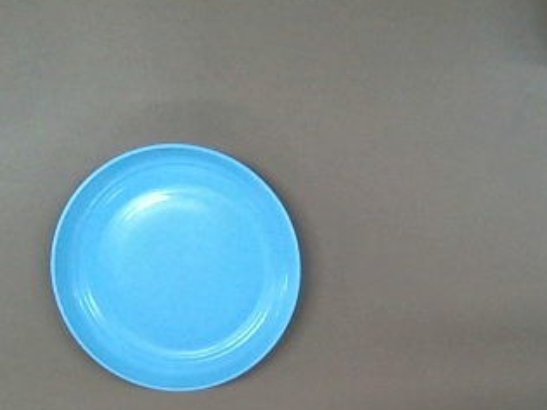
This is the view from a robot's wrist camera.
Input: Give the depth of the blue dish at (175, 267) relative to the camera. Use a full sentence.
Output: The camera depth at the blue dish at (175, 267) is 55.1 cm.
Input: For my lab report, what is the width of the blue dish at (175, 267)? Use a full sentence.
Output: The breadth of the blue dish at (175, 267) is about 20.2 cm.
